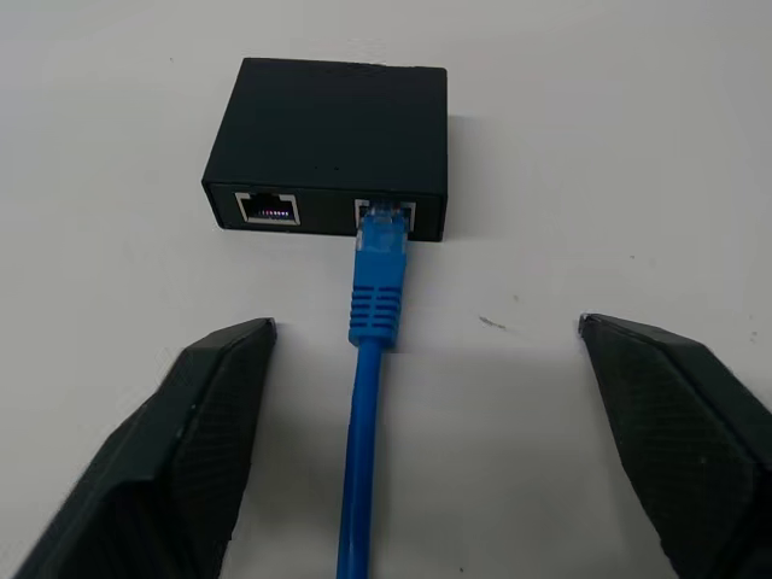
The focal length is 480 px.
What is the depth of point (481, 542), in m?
0.083
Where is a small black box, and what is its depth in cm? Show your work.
Position in the image: (320, 139)
Endpoints: (215, 141), (447, 155)
Span in the image = sqrt((447 - 215)^2 + (155 - 141)^2) = 232 px
True span: about 5.1 cm
Depth = focal length * true span / span in the image = 480 * 5.1 / 232 = 10.6 cm
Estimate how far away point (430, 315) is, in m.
0.104
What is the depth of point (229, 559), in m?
0.080
